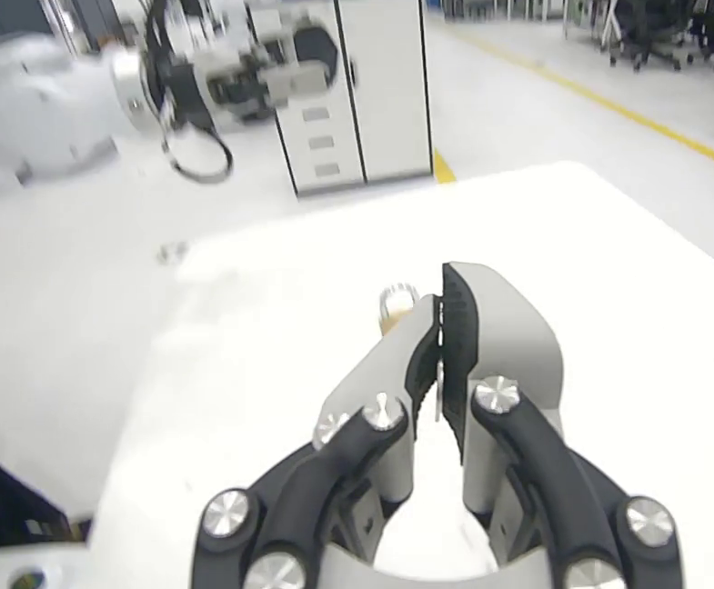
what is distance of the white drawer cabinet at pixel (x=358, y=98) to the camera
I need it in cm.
187.3 centimeters

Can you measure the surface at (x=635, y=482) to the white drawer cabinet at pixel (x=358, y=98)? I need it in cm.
189.5 centimeters

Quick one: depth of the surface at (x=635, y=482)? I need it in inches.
9.9 inches

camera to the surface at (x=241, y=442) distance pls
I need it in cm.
35.4 centimeters

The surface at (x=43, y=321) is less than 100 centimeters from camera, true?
No

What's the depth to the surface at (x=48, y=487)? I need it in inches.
48.7 inches

